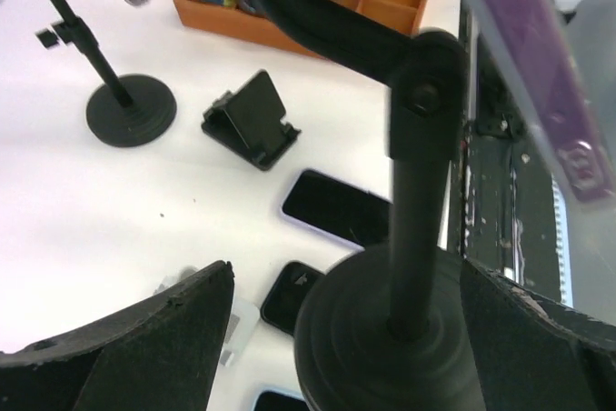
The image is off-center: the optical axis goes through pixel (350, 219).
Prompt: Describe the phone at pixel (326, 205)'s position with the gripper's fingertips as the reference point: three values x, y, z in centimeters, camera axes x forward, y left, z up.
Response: (32.4, 2.7, 3.6)

